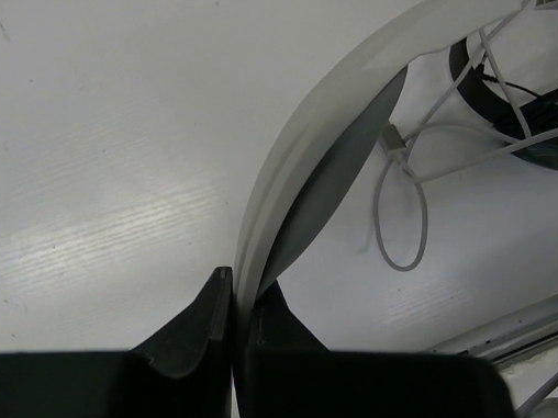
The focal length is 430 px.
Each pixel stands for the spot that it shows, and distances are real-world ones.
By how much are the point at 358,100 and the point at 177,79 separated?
0.978 feet

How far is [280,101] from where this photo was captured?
14.82 inches

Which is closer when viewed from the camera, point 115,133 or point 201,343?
point 201,343

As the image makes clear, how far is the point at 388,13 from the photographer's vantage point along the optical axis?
0.391m

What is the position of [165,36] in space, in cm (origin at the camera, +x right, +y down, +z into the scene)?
(-9.5, -14.4, 36.5)

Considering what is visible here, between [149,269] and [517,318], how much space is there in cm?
33.9

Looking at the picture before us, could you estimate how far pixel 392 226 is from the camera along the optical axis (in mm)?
387

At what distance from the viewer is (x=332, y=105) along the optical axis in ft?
0.326

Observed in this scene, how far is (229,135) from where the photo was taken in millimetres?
370

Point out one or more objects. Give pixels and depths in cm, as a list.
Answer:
- headband (292,173): 9.9 cm

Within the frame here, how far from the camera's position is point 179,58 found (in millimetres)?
366

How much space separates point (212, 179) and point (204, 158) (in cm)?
1.9

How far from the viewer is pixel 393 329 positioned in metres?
0.385

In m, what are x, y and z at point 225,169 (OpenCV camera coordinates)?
(-0.045, -0.033, 0.369)

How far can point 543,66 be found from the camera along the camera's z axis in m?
0.408

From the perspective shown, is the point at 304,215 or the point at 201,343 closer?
the point at 201,343

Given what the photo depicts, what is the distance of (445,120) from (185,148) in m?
0.232

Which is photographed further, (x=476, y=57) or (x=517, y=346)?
(x=517, y=346)
